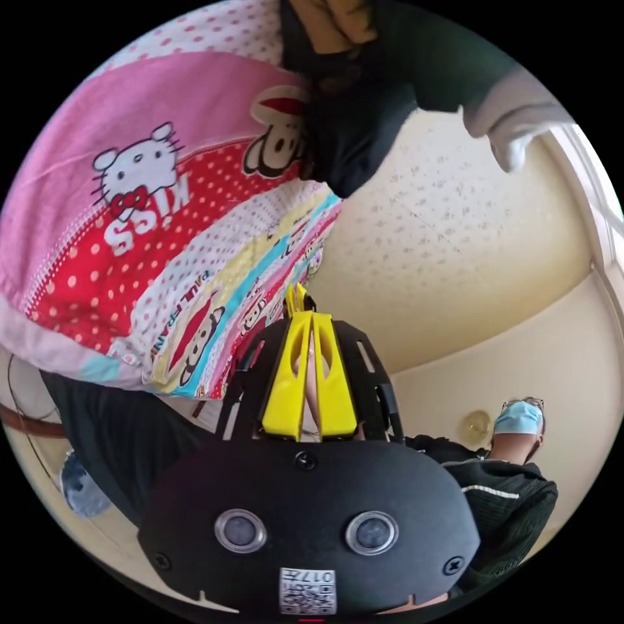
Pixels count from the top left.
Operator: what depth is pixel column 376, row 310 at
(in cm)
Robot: 229.7 centimeters
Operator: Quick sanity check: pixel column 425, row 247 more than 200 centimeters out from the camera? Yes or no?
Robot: no
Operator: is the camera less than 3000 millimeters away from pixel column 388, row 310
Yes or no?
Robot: yes
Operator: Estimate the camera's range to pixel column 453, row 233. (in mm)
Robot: 1204 millimeters
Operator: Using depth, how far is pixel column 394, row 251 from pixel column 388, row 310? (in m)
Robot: 0.853 meters
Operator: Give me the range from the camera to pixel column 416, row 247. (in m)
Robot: 1.472 meters
